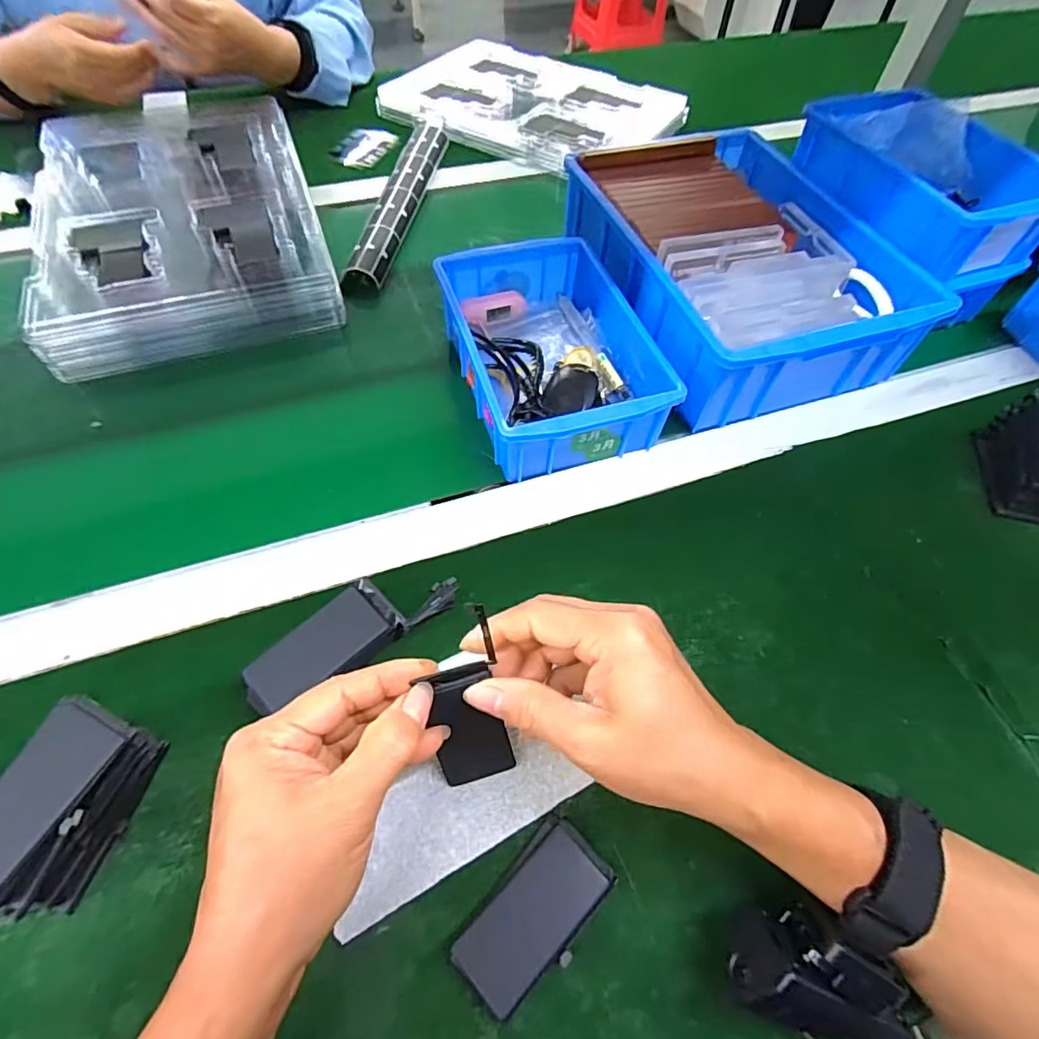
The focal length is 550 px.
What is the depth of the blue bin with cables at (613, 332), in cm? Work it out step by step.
Endpoints: (522, 241), (602, 460)
Real size ≈ 18.3 cm
Apparent size = √((602 − 522)² + (460 − 241)²) = 233 px
Distance = focal length × real size / apparent size = 550 × 18.3 / 233 = 43.2 cm
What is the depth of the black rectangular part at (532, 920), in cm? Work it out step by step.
Endpoints: (588, 843), (475, 992)
Real size ≈ 8.9 cm
Apparent size = √((588 − 475)² + (992 − 843)²) = 187 px
Distance = focal length × real size / apparent size = 550 × 8.9 / 187 = 26.2 cm
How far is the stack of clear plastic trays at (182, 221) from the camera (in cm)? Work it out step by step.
Endpoints: (19, 305), (345, 305)
Real size ≈ 31.4 cm
Apparent size = 345 − 19 = 326 px
Distance = focal length × real size / apparent size = 550 × 31.4 / 326 = 53.0 cm
